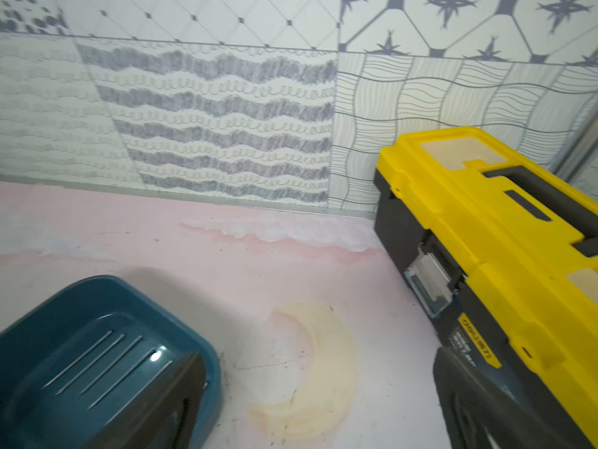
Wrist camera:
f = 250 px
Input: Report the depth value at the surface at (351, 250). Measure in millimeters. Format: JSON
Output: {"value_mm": 451}
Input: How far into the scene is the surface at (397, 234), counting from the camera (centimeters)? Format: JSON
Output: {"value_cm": 38.2}
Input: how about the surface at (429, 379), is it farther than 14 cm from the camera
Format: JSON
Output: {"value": true}
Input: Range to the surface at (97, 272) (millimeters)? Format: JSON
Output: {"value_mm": 436}
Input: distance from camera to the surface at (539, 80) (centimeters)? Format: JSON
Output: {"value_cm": 34.7}
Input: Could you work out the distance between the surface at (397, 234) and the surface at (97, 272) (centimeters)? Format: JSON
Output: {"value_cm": 48.8}
